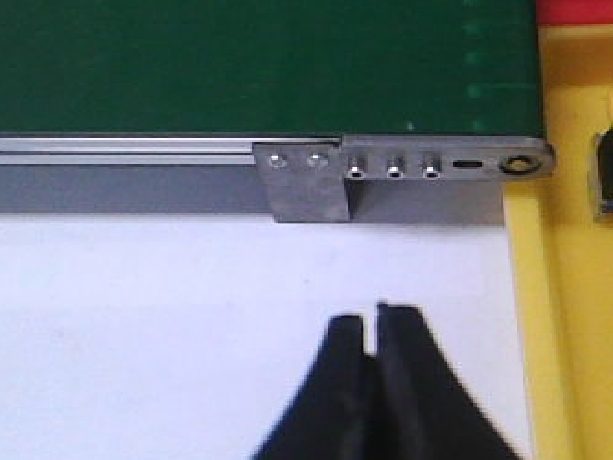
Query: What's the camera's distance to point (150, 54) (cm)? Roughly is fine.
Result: 36
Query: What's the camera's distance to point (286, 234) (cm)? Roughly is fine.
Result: 40
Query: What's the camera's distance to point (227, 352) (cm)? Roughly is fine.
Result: 39
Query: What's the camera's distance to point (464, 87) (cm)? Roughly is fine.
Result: 34
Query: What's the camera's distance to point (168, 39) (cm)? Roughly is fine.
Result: 37
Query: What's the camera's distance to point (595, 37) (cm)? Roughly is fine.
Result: 39
